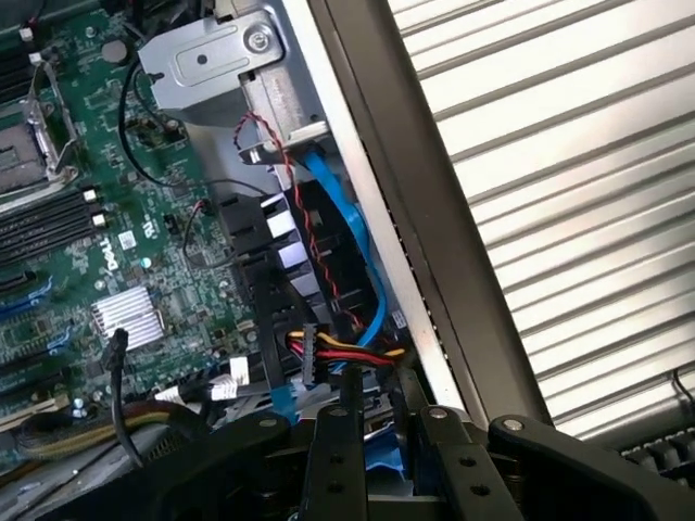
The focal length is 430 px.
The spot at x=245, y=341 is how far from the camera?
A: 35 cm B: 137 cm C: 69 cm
A: 35 cm

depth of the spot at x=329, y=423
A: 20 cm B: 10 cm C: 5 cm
B: 10 cm

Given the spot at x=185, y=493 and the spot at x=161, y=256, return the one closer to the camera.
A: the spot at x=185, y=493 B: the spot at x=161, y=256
A: the spot at x=185, y=493

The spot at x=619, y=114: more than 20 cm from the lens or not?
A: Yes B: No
A: Yes

